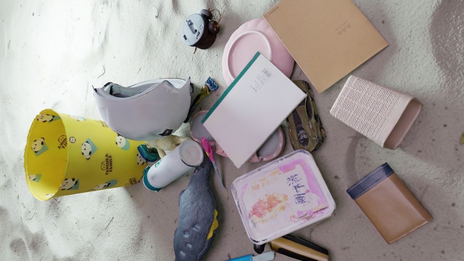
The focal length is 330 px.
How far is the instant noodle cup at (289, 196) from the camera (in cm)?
65.1
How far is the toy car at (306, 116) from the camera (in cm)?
67.7
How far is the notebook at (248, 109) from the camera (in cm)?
70.7
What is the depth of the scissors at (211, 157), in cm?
78.0
